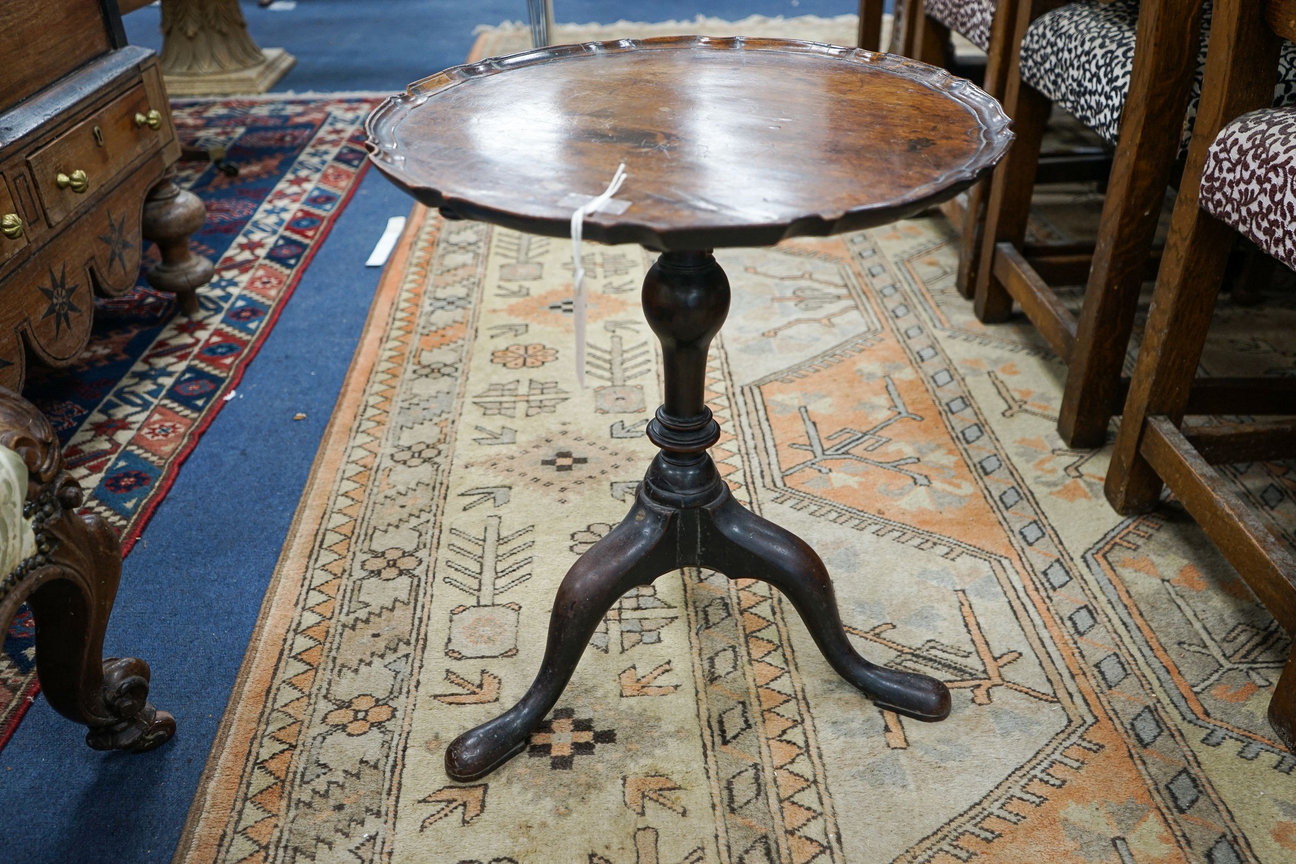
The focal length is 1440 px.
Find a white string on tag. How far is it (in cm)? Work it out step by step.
Location: (577, 261)
Endpoints: (577, 382), (618, 165)
Apparent span = sqrt((618 - 577)^2 + (382 - 165)^2) = 221 px
Physical span ≈ 19.2 cm
Distance = focal length * physical span / apparent span = 1440 * 19.2 / 221 = 125.1 cm
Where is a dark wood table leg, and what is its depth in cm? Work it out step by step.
Location: (683, 535)
Endpoints: (489, 772), (722, 271)
Apparent span = sqrt((722 - 489)^2 + (772 - 271)^2) = 553 px
Physical span ≈ 57.7 cm
Distance = focal length * physical span / apparent span = 1440 * 57.7 / 553 = 150.2 cm
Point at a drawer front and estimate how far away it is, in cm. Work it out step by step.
Location: (96, 152)
Endpoints: (40, 196), (165, 105)
Apparent span = sqrt((165 - 40)^2 + (196 - 105)^2) = 155 px
Physical span ≈ 21.7 cm
Distance = focal length * physical span / apparent span = 1440 * 21.7 / 155 = 201.6 cm
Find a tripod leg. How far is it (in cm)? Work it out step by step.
Location: (573, 631)
Endpoints: (462, 781), (664, 509)
Apparent span = sqrt((664 - 462)^2 + (781 - 509)^2) = 339 px
Physical span ≈ 35.2 cm
Distance = focal length * physical span / apparent span = 1440 * 35.2 / 339 = 149.5 cm
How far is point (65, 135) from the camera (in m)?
1.94
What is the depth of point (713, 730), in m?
1.52
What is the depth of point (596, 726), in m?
1.53
